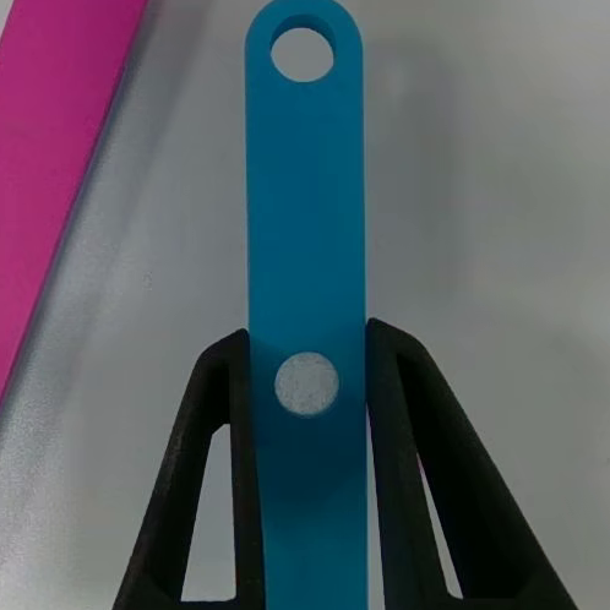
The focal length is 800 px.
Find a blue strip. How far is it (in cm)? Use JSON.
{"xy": [306, 245], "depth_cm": 12.3}
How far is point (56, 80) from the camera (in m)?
0.13
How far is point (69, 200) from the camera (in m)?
0.13
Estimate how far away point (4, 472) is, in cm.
14.8
